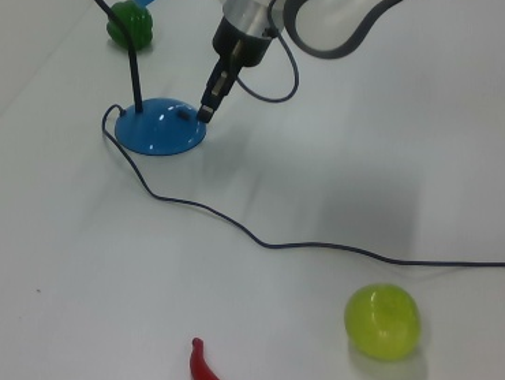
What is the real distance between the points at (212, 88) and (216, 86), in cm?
0.6
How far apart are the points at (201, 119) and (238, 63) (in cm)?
13.0
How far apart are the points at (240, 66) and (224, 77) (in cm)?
2.8
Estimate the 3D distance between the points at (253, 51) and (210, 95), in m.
0.082
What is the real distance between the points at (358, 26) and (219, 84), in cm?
24.6
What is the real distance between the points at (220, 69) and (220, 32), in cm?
5.0
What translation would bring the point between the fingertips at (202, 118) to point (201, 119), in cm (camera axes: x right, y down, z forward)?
-0.3, 0.3, -1.4
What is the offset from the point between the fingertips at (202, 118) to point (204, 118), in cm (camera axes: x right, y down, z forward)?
0.1, 0.1, -1.6
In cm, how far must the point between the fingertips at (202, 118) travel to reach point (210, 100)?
8.4
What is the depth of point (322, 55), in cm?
97.4
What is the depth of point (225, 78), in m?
1.136
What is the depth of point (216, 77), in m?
1.137
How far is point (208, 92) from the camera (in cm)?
113.3
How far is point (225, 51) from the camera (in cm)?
111.6
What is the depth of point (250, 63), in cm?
112.3
